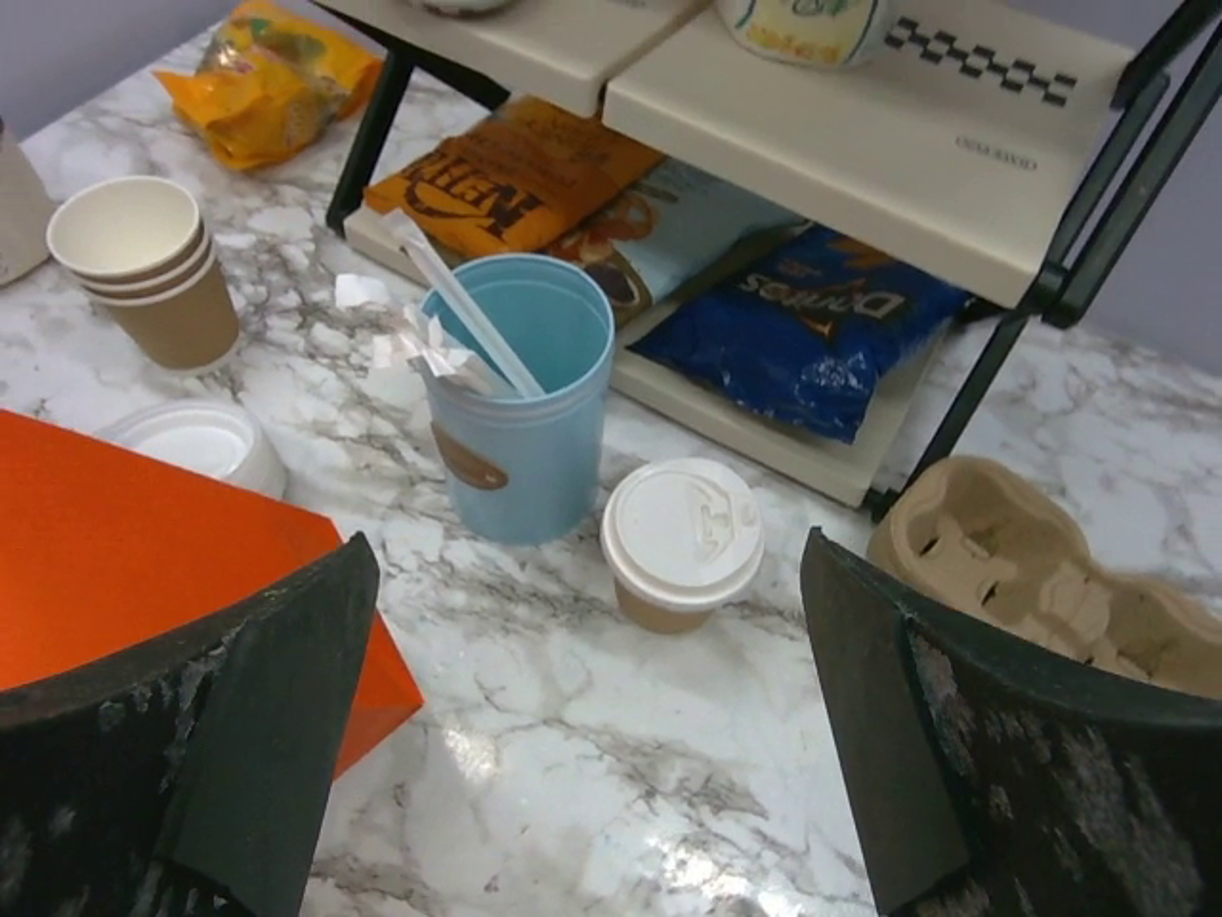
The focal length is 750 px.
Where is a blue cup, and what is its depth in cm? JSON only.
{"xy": [520, 457], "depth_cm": 40.7}
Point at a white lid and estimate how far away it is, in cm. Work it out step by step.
Position in the image: (680, 524)
Edges: (604, 535), (762, 535)
Apparent size = 762 − 604 = 158 px
Physical size ≈ 8.3 cm
Distance from the camera = focal length × physical size ÷ apparent size = 750 × 8.3 ÷ 158 = 39.4 cm
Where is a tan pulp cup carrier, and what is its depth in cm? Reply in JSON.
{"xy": [974, 535], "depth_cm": 47.3}
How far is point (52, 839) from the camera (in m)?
0.065
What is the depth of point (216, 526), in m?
0.284
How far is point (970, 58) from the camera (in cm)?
44.1
